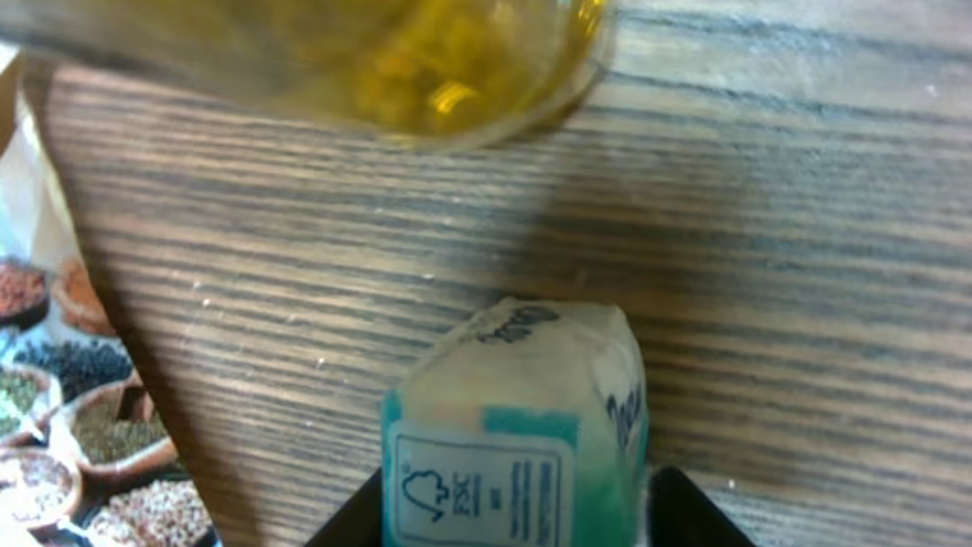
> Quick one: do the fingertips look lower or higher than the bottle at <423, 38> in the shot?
In the shot, the fingertips appear lower than the bottle at <423, 38>.
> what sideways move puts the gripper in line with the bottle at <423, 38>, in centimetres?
2 cm left, approximately.
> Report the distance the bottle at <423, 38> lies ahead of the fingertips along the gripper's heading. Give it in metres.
Roughly 0.04 m.
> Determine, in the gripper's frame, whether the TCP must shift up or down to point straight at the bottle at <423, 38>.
Go up.
